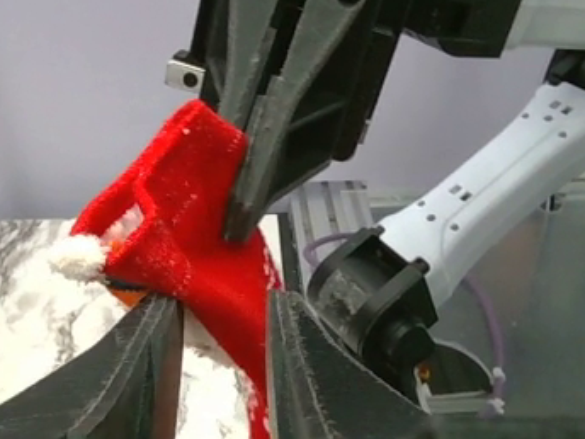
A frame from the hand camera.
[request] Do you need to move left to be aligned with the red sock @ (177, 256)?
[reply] yes
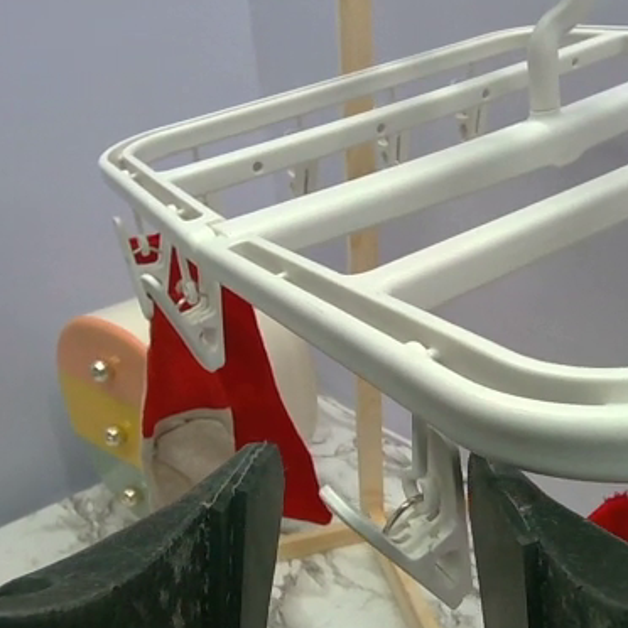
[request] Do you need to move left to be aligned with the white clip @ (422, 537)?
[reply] no
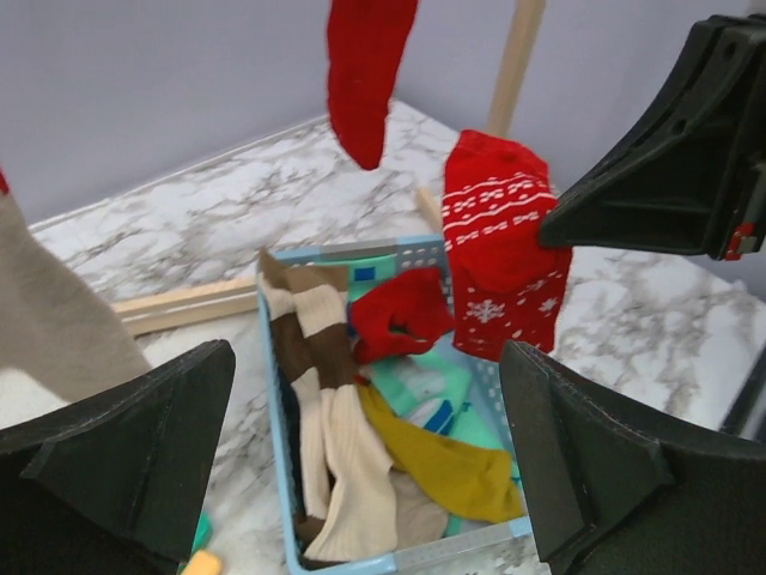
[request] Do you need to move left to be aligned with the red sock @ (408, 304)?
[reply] no
